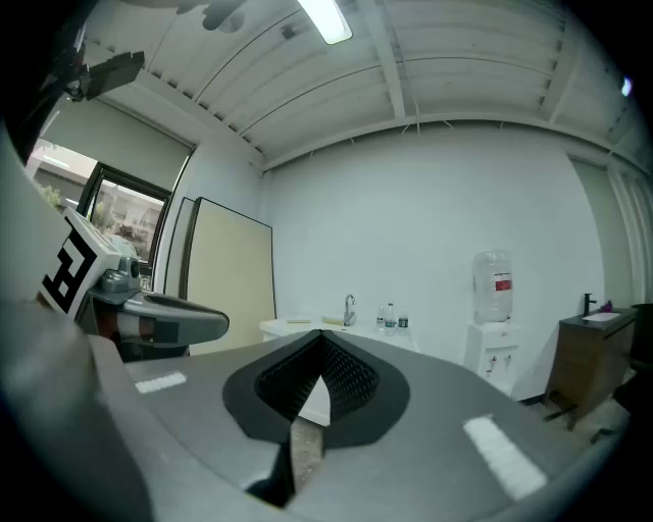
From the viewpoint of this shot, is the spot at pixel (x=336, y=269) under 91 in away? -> yes
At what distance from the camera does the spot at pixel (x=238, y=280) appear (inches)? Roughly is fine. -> Somewhere near 50 in.
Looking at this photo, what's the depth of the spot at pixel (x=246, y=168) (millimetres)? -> Approximately 1730 mm.
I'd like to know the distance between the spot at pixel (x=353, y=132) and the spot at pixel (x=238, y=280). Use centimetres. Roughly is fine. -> Around 185 cm, point to point.
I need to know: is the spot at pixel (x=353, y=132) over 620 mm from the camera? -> yes
